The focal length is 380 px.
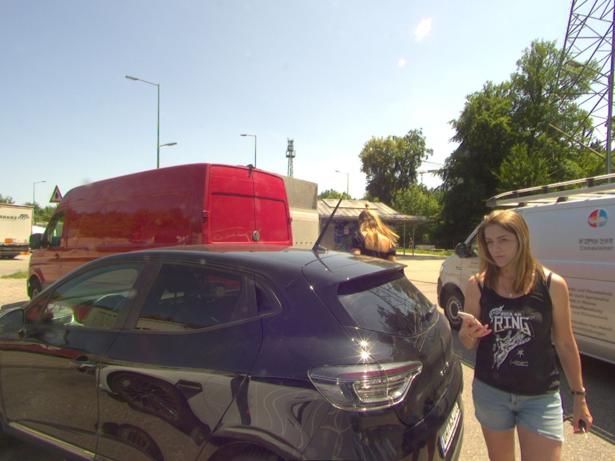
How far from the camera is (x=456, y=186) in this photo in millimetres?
53119

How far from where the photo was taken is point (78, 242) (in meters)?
7.03

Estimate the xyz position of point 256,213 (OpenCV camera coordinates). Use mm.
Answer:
(-749, -246, 5616)

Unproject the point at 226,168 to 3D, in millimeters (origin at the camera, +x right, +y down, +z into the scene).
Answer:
(-1117, -825, 5280)

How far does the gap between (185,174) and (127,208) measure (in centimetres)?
145

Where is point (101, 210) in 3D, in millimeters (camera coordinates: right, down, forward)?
(-3562, -328, 6657)

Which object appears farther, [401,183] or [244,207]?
[401,183]

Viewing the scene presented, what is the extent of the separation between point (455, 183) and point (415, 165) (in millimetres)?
12854

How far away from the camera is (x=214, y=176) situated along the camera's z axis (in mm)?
5109

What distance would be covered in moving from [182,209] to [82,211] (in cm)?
316

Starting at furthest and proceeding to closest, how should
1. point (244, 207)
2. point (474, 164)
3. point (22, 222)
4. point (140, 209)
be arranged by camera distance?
point (474, 164) → point (22, 222) → point (140, 209) → point (244, 207)

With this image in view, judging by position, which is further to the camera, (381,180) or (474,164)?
(381,180)

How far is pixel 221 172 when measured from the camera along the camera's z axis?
518 centimetres

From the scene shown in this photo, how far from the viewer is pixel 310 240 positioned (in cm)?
930

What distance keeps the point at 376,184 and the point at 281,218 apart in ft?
207

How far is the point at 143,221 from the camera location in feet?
18.8

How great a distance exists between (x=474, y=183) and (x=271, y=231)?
158 feet

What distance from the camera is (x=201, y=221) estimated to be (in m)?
4.96

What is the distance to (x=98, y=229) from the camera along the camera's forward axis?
6.60m

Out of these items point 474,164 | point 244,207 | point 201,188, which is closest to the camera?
point 201,188

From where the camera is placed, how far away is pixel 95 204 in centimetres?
686

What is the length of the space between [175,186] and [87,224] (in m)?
2.63

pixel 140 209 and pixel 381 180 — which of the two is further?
pixel 381 180
